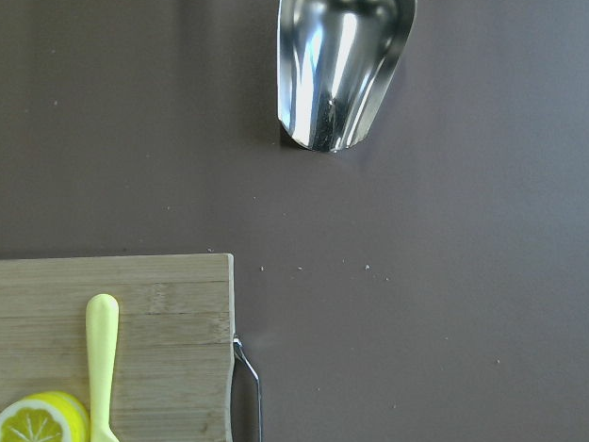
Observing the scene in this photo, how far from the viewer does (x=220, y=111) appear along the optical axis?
344 millimetres

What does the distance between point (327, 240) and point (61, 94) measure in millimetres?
240

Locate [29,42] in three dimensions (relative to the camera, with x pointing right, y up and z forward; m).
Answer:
(-0.213, 0.143, 0.349)

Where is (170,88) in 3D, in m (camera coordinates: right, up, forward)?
(-0.099, 0.105, 0.346)

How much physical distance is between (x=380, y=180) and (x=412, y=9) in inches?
4.87

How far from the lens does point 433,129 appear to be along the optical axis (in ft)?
1.119

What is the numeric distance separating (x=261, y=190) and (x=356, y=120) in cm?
9.0

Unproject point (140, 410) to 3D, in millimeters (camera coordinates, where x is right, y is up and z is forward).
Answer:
(-110, -135, 312)

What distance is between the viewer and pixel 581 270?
334mm

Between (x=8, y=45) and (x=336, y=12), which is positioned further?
(x=8, y=45)

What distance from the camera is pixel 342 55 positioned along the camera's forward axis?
1.060 ft

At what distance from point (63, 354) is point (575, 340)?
1.251 feet

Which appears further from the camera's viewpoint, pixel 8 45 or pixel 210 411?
pixel 8 45

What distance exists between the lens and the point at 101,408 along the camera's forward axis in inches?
12.02

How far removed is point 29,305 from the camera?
31.8cm

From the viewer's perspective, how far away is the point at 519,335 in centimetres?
33.1

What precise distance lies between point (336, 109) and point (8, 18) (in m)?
0.277

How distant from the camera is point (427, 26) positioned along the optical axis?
34.6cm

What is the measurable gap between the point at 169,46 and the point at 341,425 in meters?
0.324

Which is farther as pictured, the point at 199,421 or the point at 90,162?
the point at 90,162

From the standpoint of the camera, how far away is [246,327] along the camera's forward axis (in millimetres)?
333
